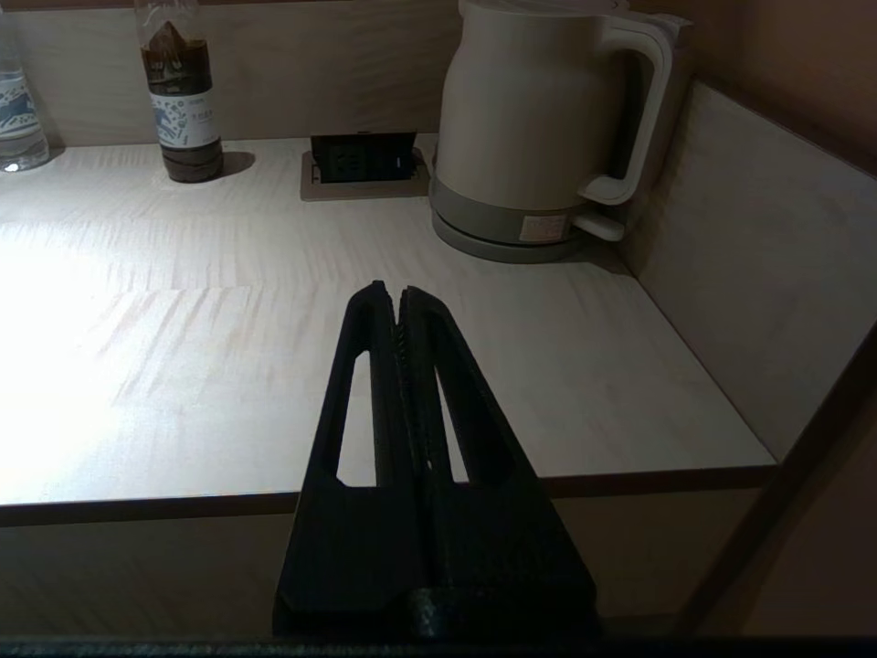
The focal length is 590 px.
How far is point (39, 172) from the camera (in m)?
0.664
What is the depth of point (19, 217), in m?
0.577
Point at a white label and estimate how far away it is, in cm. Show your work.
Location: (187, 131)
Edges: (157, 123), (212, 114)
Size in pixels = √((212 − 157)² + (123 − 114)²) = 56 px
Real size ≈ 5.6 cm
Depth = focal length × real size / size in pixels = 590 × 5.6 / 56 = 59.0 cm
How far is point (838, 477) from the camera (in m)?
0.316
